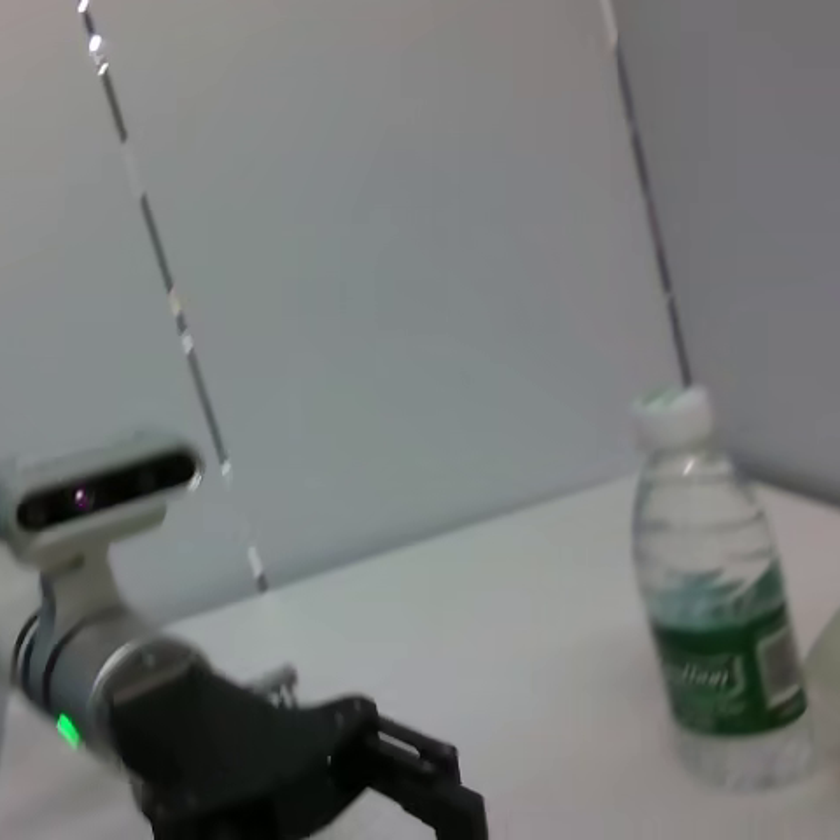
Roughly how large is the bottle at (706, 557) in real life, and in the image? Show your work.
True size ~ 17.7 cm
Edge pixels: (673, 390), (752, 788)
Size in the image = sqrt((752 - 673)**2 + (788 - 390)**2) = 406 px
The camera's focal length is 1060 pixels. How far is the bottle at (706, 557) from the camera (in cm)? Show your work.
Distance = focal length * true size / size in the image = 1060 * 17.7 / 406 = 46.2 cm
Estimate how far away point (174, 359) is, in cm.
83.9
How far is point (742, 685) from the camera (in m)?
0.45
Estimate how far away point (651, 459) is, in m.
0.46
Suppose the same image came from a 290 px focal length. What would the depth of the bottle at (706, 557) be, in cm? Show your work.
Distance = focal length * true size / size in the image = 290 * 17.7 / 406 = 12.6 cm
